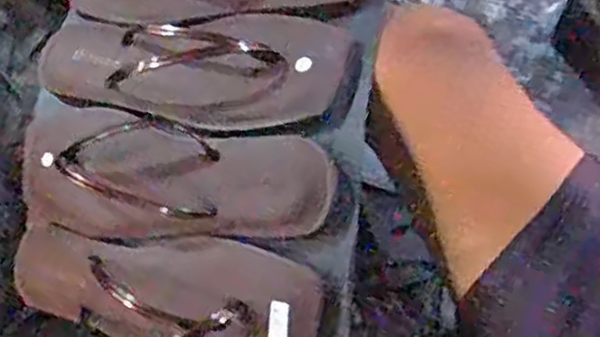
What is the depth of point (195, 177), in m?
0.509
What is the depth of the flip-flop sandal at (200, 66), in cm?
55.2
